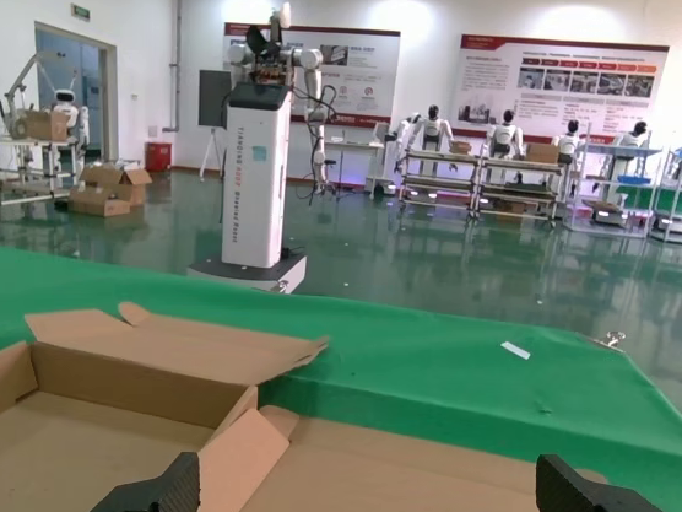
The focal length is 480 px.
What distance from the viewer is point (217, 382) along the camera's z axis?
1.464 feet

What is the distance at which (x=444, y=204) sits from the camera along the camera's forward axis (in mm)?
6249

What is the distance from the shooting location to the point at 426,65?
6.337 metres

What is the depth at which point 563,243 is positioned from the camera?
5.033 m

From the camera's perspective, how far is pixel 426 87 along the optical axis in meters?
6.402

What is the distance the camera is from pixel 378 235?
4.760 meters

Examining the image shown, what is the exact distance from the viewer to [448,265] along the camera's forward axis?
397.1 cm

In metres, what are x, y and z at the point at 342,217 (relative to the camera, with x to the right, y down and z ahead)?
(0.018, -0.418, 5.336)

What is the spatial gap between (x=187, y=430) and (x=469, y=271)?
361.7 cm

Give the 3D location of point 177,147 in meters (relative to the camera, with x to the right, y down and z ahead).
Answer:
(-2.418, -1.593, 7.062)

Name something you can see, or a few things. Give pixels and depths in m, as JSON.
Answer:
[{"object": "lid", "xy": [427, 485], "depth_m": 0.397}]

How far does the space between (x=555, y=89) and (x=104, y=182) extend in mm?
5445

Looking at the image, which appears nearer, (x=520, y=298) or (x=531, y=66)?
(x=520, y=298)

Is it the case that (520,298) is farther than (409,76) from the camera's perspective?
No

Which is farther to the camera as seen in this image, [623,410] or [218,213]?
[218,213]

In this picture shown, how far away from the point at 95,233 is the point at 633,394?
4265 millimetres

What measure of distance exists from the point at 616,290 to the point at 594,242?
66.45 inches

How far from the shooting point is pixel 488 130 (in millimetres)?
6320
